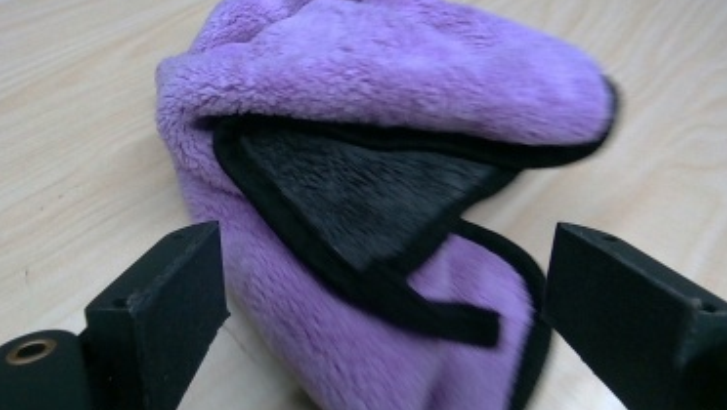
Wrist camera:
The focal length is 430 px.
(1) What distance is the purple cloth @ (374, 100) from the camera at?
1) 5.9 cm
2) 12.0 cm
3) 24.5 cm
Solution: 2
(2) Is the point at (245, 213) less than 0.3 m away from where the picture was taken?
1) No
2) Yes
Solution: 2
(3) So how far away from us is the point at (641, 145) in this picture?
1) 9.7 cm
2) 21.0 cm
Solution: 2
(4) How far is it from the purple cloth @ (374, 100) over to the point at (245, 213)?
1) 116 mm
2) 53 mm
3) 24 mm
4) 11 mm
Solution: 2
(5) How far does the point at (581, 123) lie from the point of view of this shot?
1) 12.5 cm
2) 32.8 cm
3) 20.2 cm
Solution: 1
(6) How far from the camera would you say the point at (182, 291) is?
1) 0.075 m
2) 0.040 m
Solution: 1
